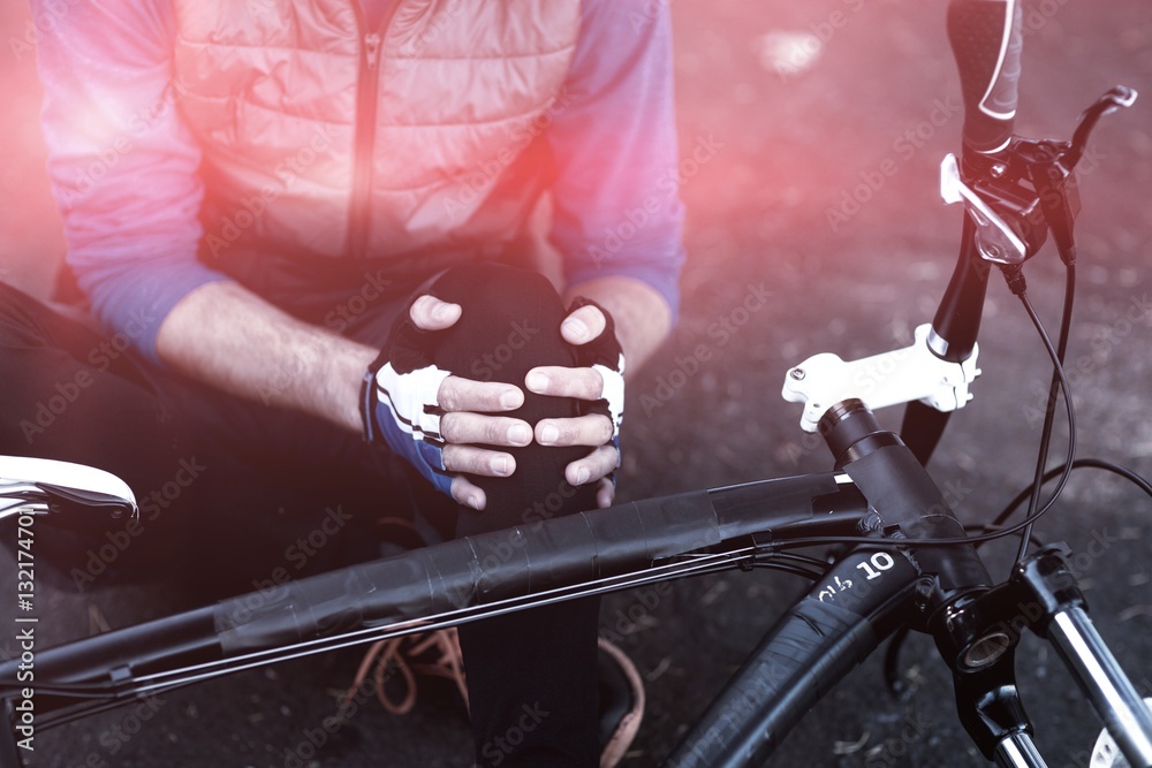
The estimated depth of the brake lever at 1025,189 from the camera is 803 millimeters.
